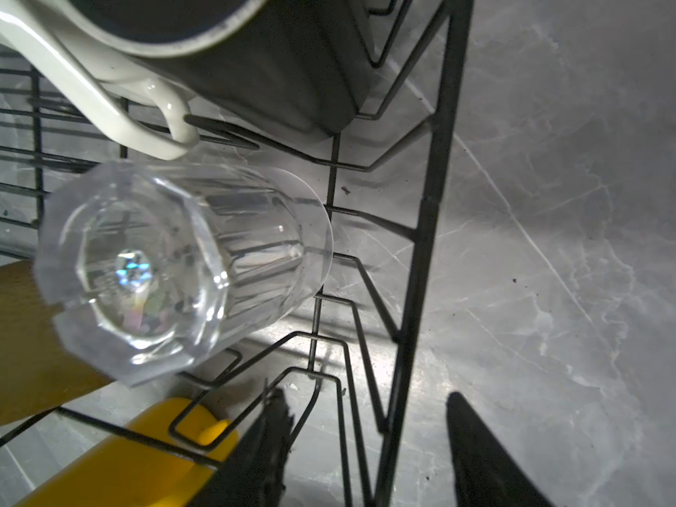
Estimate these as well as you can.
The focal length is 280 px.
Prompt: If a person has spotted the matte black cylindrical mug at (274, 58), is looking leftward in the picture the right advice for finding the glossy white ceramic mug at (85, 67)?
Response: yes

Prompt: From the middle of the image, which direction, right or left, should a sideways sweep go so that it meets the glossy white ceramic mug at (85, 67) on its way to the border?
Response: left

